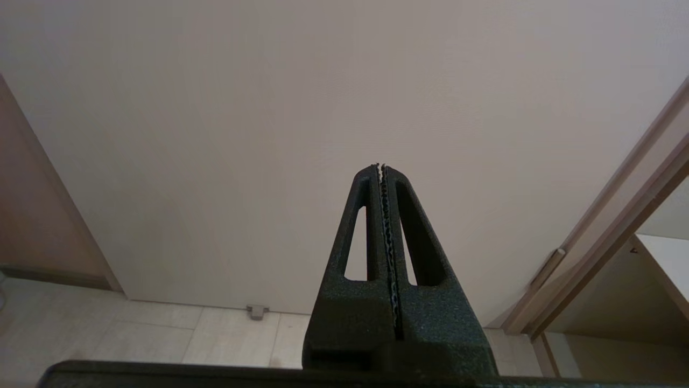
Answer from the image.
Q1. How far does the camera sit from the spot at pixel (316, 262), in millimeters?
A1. approx. 734 millimeters

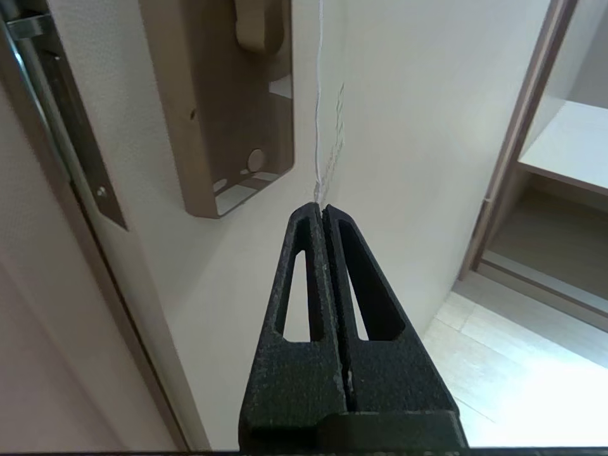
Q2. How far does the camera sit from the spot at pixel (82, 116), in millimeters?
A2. approx. 170 millimeters

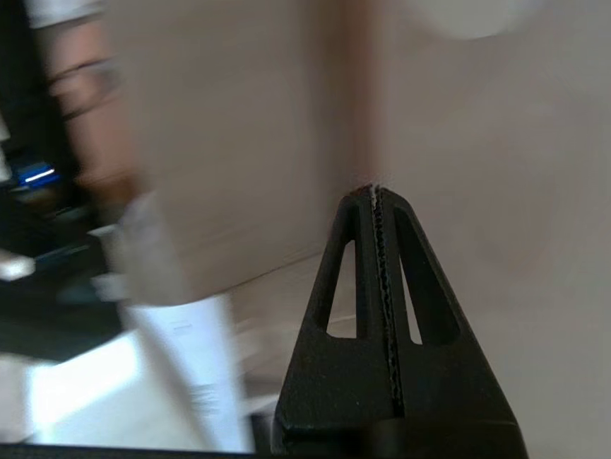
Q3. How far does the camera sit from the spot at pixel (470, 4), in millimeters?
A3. approx. 489 millimeters

